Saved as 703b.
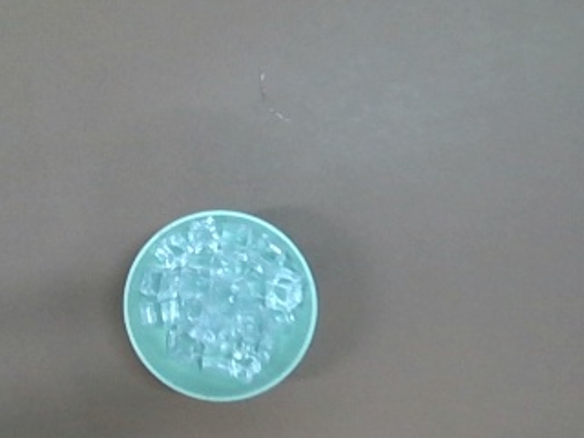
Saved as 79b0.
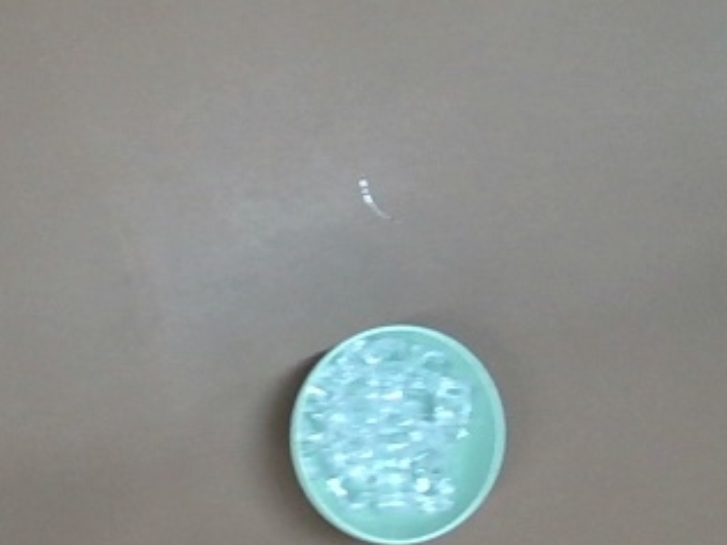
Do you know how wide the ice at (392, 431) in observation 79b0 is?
About 107 millimetres.
